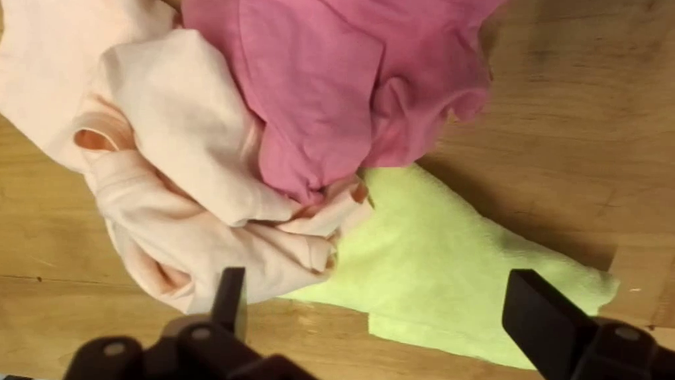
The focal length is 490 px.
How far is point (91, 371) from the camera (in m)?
0.100
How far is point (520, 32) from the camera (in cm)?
27.4
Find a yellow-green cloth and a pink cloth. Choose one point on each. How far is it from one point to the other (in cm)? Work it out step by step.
Yellow-green cloth: at (426, 258), depth ≈ 31.9 cm
Pink cloth: at (179, 199), depth ≈ 25.7 cm
Gap across the image ≈ 15.3 cm
Depth gap = 31.9 − 25.7 = 6.2 cm
Distance = √(gap across the image² + depth gap²) = √(15.3² + 6.2²) = 16.5 cm
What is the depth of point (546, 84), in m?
0.283
